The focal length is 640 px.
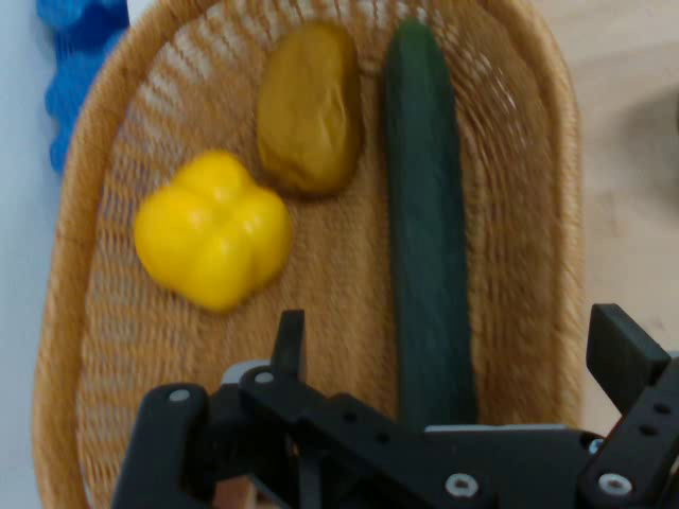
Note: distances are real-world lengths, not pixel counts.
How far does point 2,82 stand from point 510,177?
1.512ft

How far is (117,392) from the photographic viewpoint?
0.36 metres

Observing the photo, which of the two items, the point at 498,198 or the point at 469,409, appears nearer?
the point at 469,409

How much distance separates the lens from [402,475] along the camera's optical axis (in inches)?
3.84

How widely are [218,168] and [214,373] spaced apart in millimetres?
125

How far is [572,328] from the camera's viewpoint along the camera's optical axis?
25.3 cm

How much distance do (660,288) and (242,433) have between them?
251 millimetres

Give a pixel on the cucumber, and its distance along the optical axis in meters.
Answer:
[427, 244], 0.304 meters

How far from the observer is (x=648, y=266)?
0.32 m

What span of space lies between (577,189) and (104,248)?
0.26 meters

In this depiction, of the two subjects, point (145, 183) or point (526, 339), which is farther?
point (145, 183)

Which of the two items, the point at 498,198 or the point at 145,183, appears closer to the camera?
the point at 498,198

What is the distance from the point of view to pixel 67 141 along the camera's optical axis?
21.82 inches

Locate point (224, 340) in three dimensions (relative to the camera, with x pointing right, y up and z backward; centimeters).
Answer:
(-6.9, -5.3, -38.5)

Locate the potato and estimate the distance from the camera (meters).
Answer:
[309,109], 0.337 meters

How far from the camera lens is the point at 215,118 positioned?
40.3 centimetres

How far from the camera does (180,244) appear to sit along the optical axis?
1.053 ft

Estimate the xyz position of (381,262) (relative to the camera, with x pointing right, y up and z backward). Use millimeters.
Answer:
(23, -5, -362)

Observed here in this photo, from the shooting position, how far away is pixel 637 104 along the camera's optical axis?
33.6cm
